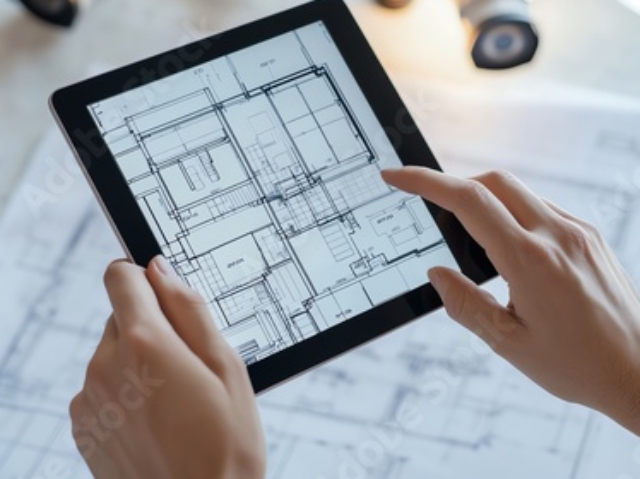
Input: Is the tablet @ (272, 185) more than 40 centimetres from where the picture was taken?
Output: yep
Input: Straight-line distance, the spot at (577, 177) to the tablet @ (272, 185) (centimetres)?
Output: Around 25.1 centimetres.
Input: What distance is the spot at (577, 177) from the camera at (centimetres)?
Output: The spot at (577, 177) sits about 109.3 centimetres away.
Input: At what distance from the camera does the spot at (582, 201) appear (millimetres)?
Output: 1084 millimetres.
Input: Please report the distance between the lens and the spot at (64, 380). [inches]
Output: Looks like 39.4 inches.
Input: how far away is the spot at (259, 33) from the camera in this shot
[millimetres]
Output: Depth: 954 millimetres.
